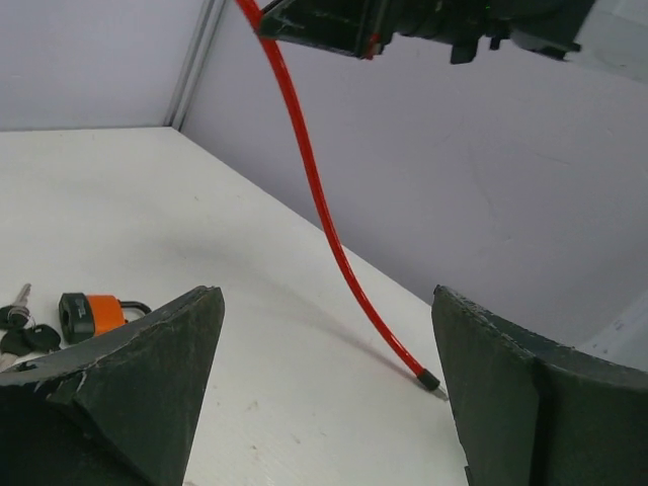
the dark key at [42, 338] horizontal side vs hand = left
the padlock horizontal side vs hand = left
the dark key at [42, 338] forward distance from tips along the tool axis = 2.1in
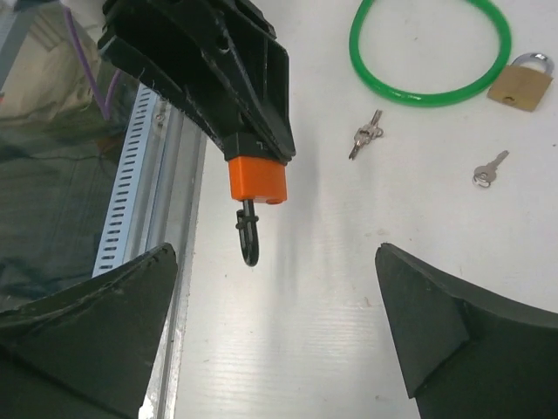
the key at [485, 174] horizontal side vs hand = right
the padlock horizontal side vs hand = right
the padlock forward distance from tips along the tool axis = 9.6in
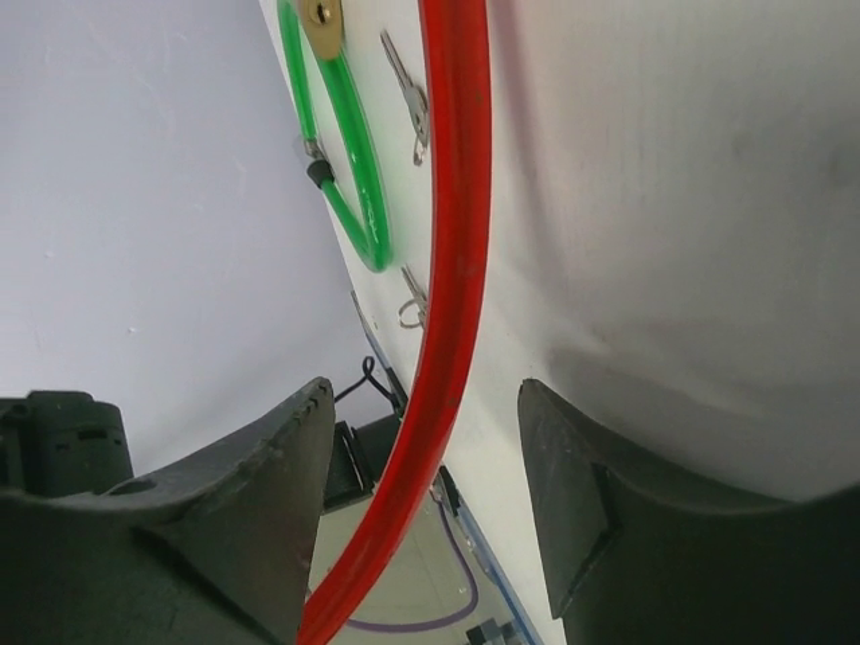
the silver key at [417, 100] forward distance from tips along the tool axis = 3.2in
